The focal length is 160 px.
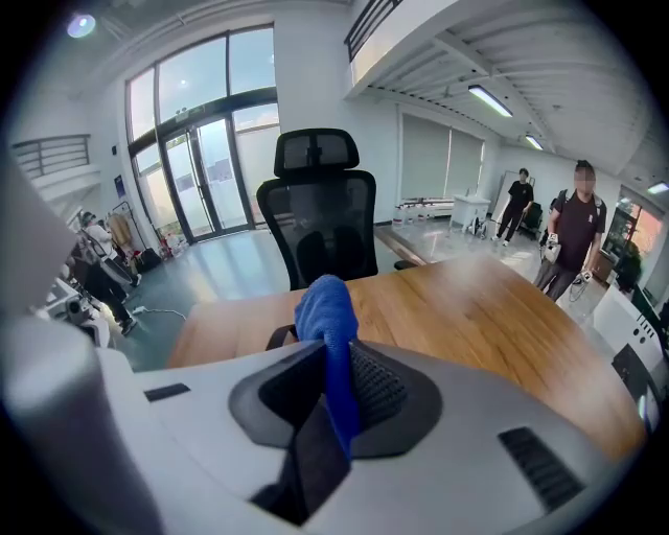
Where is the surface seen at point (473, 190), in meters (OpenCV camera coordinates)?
(3.947, -2.069, 3.439)

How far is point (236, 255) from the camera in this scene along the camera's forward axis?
264.6 cm

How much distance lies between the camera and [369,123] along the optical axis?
2.466 meters

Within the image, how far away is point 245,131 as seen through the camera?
2279 millimetres

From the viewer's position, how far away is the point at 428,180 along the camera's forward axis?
3380mm

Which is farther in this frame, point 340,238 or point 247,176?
point 247,176

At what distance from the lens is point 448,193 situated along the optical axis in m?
3.668

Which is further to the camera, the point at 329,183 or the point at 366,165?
the point at 366,165

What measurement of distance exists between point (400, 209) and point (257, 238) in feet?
10.654

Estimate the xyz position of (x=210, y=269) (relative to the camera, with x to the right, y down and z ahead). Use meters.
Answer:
(-2.209, 0.115, 2.365)

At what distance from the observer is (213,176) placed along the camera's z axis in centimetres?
253.9

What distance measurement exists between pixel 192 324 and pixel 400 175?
13.238 feet

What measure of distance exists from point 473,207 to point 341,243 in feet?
12.969

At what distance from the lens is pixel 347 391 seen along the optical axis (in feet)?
0.296

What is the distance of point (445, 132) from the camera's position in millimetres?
2766

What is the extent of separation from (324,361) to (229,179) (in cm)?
382.2

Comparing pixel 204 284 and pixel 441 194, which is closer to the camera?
pixel 204 284

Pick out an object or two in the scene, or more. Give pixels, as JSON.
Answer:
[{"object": "blue cloth", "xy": [329, 315]}]
